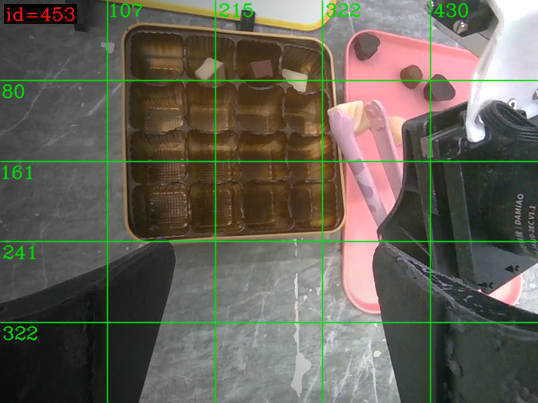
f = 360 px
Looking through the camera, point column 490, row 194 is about 0.162 meters away.
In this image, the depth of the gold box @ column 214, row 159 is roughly 0.345 meters.
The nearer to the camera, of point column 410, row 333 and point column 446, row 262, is point column 410, row 333.
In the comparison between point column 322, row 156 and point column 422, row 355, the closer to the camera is point column 422, row 355.
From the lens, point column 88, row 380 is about 0.088 meters away.
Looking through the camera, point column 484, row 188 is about 0.164 meters away.
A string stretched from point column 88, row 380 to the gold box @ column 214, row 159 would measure 0.270 meters.
